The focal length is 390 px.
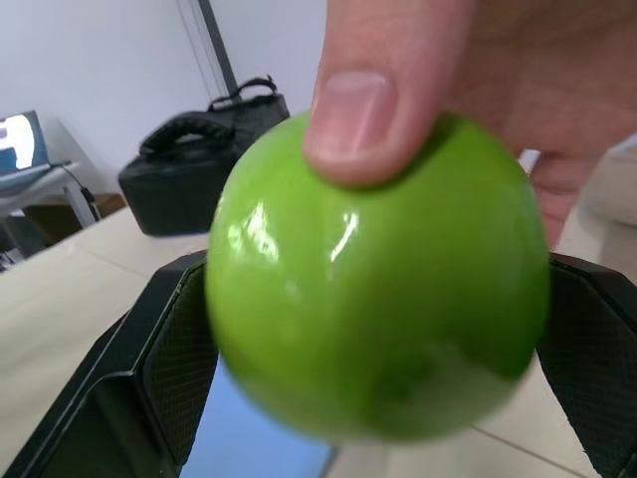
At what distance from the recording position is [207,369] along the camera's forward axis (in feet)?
0.255

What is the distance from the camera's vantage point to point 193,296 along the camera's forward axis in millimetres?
74

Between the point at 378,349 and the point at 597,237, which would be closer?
the point at 378,349

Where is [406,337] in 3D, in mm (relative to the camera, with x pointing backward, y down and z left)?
(-62, 16, -15)

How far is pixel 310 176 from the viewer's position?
0.208ft

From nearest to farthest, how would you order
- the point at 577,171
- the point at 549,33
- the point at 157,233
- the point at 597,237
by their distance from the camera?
the point at 549,33 < the point at 577,171 < the point at 597,237 < the point at 157,233

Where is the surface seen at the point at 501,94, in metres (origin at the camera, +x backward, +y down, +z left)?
(-0.112, -0.042, -0.054)

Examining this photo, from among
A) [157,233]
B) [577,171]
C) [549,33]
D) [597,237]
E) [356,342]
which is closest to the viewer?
[356,342]

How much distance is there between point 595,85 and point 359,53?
0.259 ft

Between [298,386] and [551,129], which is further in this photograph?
[551,129]

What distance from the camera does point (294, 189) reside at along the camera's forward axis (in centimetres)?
6.3

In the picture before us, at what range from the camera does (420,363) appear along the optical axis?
0.206 ft

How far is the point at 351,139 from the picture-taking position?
0.062 m

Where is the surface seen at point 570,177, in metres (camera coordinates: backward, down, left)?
(-0.124, -0.020, -0.083)

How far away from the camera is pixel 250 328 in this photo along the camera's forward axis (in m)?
0.066

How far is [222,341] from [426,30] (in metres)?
0.063

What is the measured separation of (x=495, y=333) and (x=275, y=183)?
45 millimetres

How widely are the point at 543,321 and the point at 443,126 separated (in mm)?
41

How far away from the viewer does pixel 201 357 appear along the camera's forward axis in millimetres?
75

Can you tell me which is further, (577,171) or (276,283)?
(577,171)

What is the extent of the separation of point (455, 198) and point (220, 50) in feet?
3.059

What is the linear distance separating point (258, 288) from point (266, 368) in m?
0.016

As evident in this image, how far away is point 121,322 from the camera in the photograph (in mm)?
67
